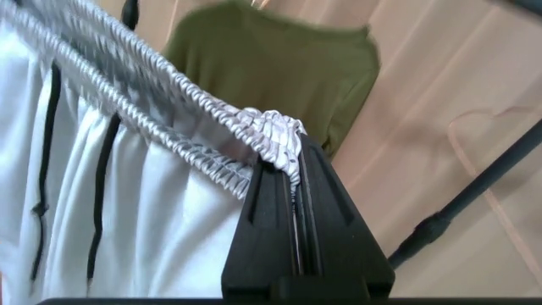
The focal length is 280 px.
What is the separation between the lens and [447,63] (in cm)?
56.6

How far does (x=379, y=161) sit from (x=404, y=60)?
25.5 cm

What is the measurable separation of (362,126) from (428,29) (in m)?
0.247

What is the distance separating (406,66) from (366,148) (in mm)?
219

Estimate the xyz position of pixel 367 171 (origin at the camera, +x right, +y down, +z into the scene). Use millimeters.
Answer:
(258, 47, 745)

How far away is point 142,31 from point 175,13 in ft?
0.405

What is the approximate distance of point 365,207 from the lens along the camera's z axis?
0.805 meters

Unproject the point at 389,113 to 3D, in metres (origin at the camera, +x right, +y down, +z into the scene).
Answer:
(0.282, -0.098, 0.655)

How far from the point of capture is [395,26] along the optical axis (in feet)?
1.844

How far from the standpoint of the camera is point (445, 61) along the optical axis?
566 millimetres

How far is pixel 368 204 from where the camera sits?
0.792 meters

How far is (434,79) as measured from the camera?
0.587m

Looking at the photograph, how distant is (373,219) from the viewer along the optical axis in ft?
2.662

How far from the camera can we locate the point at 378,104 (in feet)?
2.149

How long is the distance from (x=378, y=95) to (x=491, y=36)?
0.226 meters

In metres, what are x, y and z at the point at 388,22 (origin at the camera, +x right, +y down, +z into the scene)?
(0.239, -0.270, 0.561)

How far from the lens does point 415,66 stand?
23.25 inches
